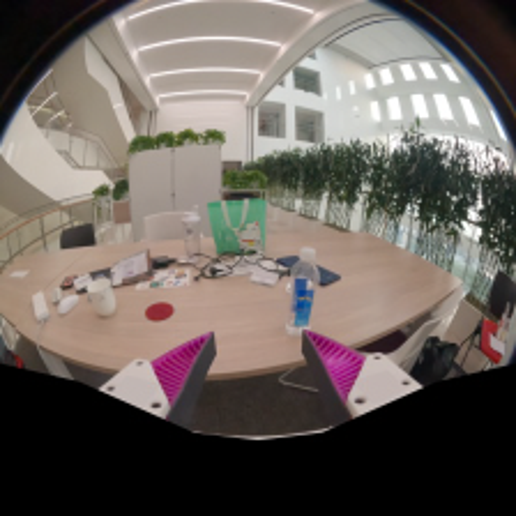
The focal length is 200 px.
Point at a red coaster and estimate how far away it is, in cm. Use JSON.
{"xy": [160, 309], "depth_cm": 51.5}
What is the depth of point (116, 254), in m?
0.93
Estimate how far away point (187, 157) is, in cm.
271.3
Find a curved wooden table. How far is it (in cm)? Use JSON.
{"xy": [231, 335], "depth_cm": 44.6}
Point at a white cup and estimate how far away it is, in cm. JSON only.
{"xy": [102, 300], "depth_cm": 41.5}
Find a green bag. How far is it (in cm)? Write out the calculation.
Location: (238, 226)
Edges: (212, 229), (262, 225)
Size in the image = sqrt((262 - 212)^2 + (229 - 225)^2) = 50 px
True size: about 23.7 cm
Depth = focal length * true size / size in the image = 200 * 23.7 / 50 = 94.8 cm
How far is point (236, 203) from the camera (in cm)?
87.1
